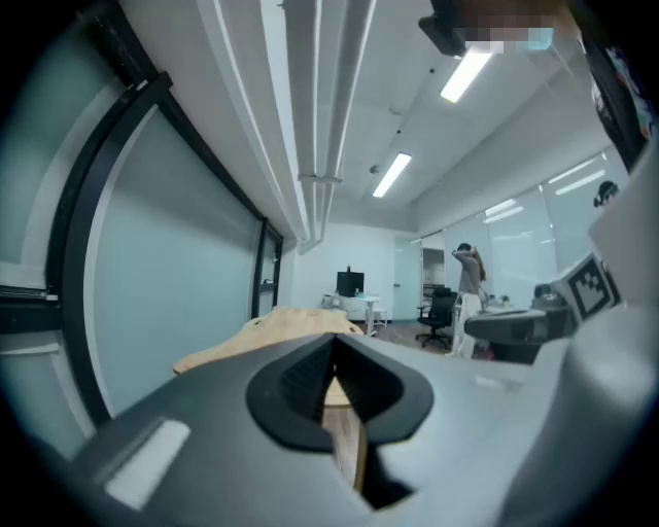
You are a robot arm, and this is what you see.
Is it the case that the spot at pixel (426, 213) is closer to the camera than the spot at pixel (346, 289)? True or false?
false
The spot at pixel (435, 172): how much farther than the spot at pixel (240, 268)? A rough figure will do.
135 centimetres
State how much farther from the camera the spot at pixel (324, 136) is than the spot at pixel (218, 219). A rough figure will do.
109 centimetres
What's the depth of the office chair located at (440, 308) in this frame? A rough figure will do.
259 centimetres
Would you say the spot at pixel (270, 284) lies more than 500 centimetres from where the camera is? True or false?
false
